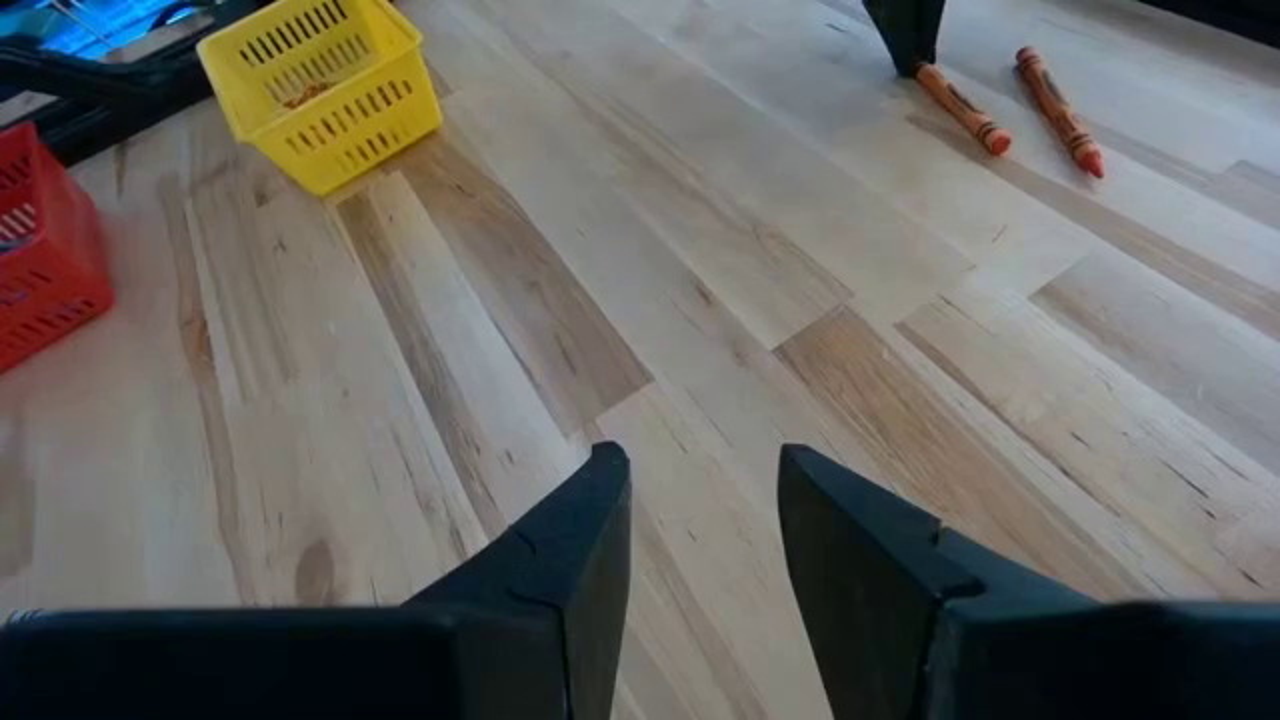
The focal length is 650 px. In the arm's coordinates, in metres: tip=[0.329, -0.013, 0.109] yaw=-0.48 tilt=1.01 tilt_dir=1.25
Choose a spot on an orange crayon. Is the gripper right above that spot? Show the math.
Orange crayon: at (1087, 153)
Spot straight below the gripper: (782, 637)
Gap right in the image ≈ 0.151 m
Gap up in the image ≈ 0.186 m
Image right, in the arm's axes = (cos(yaw), sin(yaw)) = (cos(-0.48), sin(-0.48)) = (0.887, -0.462)
Image up, in the arm's axes = (-sin(yaw), cos(yaw)) = (0.462, 0.887)
Move = gap right * image right + gap up * image up = 0.151 * (0.887, -0.462) + 0.186 * (0.462, 0.887) = (0.220, 0.095) m
Target = tip + move = (0.329, -0.013) + (0.220, 0.095) = (0.549, 0.082) m
Length of the move = sqrt(0.220^2 + 0.095^2) = 0.240 m
Lined up (within 0.02 m)? 0.240 >= 0.02, so no
